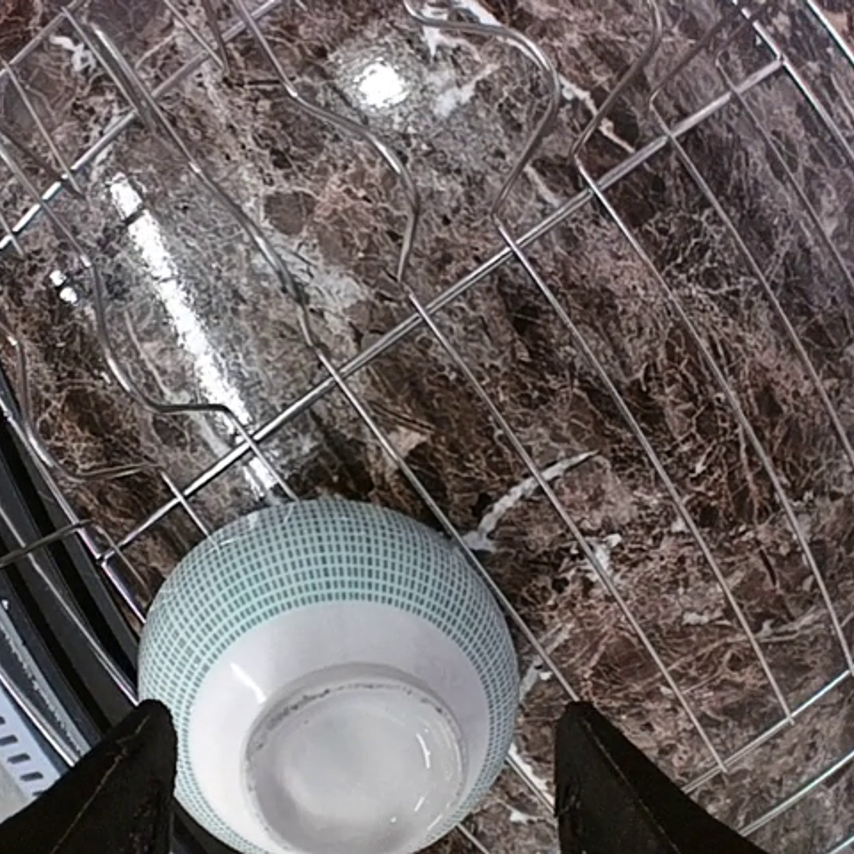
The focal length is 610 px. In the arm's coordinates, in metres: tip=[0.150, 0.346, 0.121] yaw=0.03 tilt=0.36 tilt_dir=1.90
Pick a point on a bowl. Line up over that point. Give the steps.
Bowl: pixel (328, 653)
Where the gripper would land: (378, 679)
Offset right in the picture ≈ -0.011 m
Offset up in the picture ≈ 0.002 m
Picture right, in the arm's axes = (cos(yaw), sin(yaw)) = (cos(0.03), sin(0.03)) = (1.000, 0.030)
Picture up, in the arm's axes = (-sin(yaw), cos(yaw)) = (-0.030, 1.000)
Move = offset right × picture right + offset up × picture up = -0.011 × (1.000, 0.030) + 0.002 × (-0.030, 1.000) = (-0.011, 0.002) m
Goal = tip + move = (0.150, 0.346) + (-0.011, 0.002) = (0.139, 0.348) m
Distance to move = √((-0.011)² + 0.002²) = 0.011 m
Already lined up (within 0.02 m)? 0.011 < 0.02, so yes
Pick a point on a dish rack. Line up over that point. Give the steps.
Dish rack: pixel (746, 48)
Where the gripper would land: (378, 679)
Offset right in the picture ≈ 0.128 m
Offset up in the picture ≈ 0.180 m
Picture right, in the arm's axes = (cos(yaw), sin(yaw)) = (cos(0.03), sin(0.03)) = (1.000, 0.030)
Picture up, in the arm's axes = (-sin(yaw), cos(yaw)) = (-0.030, 1.000)
Move = offset right × picture right + offset up × picture up = 0.128 × (1.000, 0.030) + 0.180 × (-0.030, 1.000) = (0.123, 0.184) m
Goal = tip + move = (0.150, 0.346) + (0.123, 0.184) = (0.273, 0.530) m
Distance to move = √(0.123² + 0.184²) = 0.221 m
Already lined up (within 0.02 m)? 0.221 ≥ 0.02, so no
